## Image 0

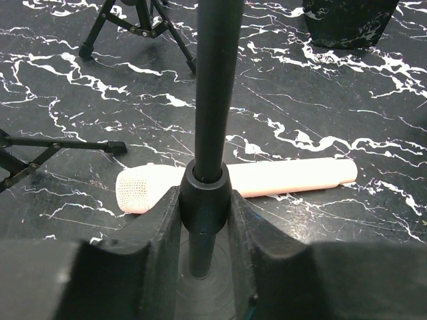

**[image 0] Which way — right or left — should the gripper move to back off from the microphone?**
right

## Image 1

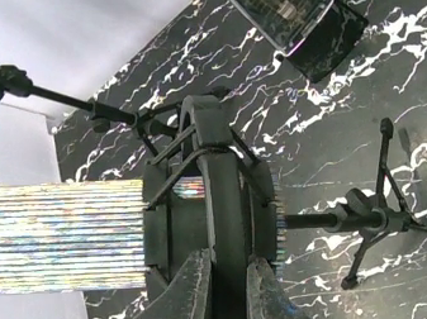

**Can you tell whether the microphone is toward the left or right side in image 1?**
right

